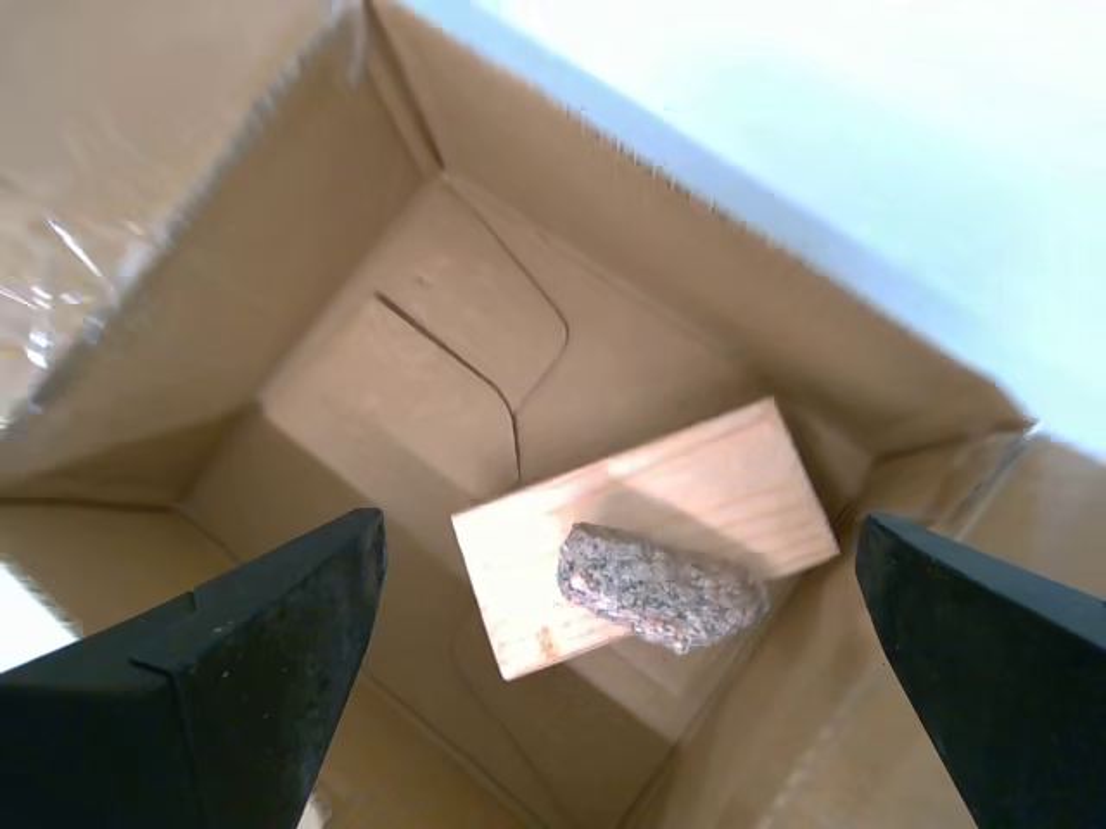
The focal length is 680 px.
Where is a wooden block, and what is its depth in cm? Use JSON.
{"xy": [719, 487], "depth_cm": 23.7}
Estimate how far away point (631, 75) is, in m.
0.317
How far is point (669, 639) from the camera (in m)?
0.194
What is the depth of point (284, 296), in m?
0.268
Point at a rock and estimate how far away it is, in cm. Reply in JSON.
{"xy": [681, 600], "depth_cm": 19.9}
